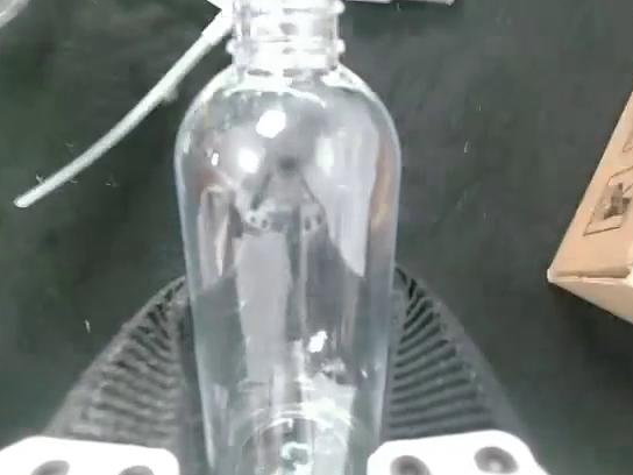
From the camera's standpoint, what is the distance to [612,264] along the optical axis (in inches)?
5.58

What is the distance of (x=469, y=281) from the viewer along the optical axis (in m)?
0.187

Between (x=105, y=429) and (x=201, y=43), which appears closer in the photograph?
(x=105, y=429)

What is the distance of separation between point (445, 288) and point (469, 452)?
0.306 ft

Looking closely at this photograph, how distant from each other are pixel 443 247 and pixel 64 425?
131mm

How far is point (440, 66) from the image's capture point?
0.637ft

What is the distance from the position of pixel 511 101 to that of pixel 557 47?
2.7 centimetres

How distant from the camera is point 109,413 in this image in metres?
0.108

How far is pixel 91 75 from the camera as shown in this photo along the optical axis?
0.198 metres

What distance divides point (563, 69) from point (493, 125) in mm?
33

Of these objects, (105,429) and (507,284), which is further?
(507,284)

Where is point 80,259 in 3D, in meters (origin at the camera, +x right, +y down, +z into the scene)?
(-0.086, 0.008, 0.193)

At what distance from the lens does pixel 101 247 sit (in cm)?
19.3

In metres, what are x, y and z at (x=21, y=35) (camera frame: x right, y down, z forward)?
(-0.114, -0.078, 0.201)

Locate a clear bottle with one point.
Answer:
(286, 211)

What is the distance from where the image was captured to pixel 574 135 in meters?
0.190

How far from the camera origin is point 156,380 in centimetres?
11.9
